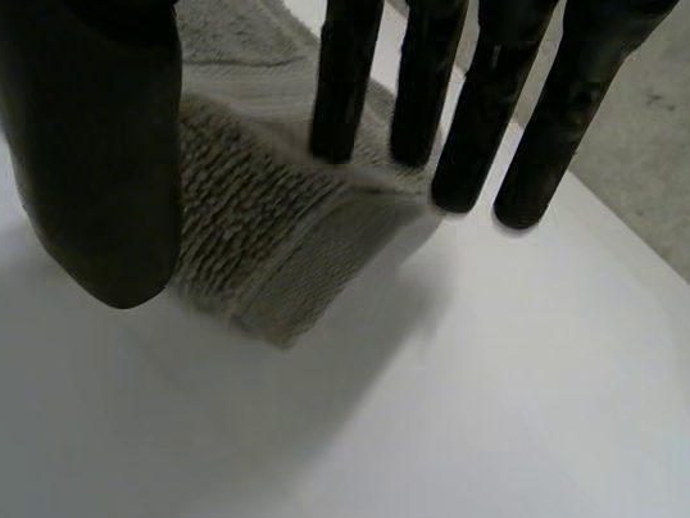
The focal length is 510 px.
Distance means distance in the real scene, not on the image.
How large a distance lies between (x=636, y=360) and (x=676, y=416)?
0.114 feet

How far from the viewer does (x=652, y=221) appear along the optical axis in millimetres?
545

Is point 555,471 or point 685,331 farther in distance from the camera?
point 685,331

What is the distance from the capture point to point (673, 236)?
0.54 meters

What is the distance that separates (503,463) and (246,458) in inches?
3.57

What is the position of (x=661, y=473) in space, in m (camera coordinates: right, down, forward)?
(0.141, 0.096, 0.221)

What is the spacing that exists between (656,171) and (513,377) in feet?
1.44

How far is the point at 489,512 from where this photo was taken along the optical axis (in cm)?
14.8

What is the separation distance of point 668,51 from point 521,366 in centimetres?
44.2

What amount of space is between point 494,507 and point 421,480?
28mm

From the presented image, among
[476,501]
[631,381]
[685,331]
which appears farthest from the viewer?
[685,331]

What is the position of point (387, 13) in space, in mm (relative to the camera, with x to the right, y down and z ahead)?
(47, -269, 553)

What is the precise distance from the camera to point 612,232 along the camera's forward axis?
49.5cm

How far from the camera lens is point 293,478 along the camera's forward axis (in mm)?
121

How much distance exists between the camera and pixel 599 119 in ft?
1.75

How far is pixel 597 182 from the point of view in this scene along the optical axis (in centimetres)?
55.6

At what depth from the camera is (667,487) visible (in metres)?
0.22

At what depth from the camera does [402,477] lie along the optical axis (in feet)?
0.46

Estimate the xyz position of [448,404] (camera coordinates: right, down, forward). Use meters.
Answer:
(0.035, 0.049, 0.170)

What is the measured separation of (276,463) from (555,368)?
153 millimetres

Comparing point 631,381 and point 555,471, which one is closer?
point 555,471

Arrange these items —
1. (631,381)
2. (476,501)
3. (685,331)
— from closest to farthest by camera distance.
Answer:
(476,501)
(631,381)
(685,331)

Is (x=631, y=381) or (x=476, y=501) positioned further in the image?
(x=631, y=381)
